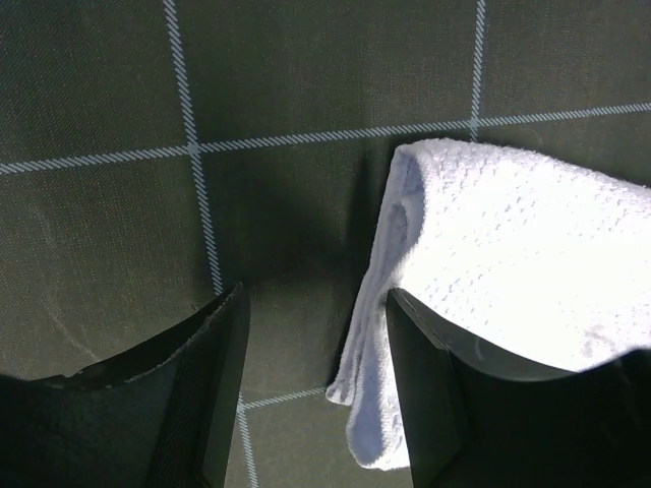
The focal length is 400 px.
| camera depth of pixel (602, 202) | 16 cm. |
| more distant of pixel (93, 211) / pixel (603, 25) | Pixel (603, 25). |
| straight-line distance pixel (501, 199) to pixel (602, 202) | 5 cm. |
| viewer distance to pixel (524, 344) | 18 cm. |
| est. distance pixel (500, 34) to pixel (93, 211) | 16 cm. |
